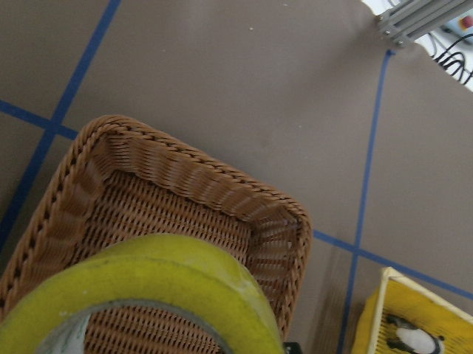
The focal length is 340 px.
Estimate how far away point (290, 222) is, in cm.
37.4
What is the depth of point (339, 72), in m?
0.519
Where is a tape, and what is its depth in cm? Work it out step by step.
Location: (148, 287)
Opposite edges: (29, 294), (263, 294)
Size in the image = 263 - 29 = 234 px
Physical size: about 9.3 cm
Distance = focal length * physical size / size in the image = 340 * 9.3 / 234 = 13.5 cm
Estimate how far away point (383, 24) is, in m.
0.572
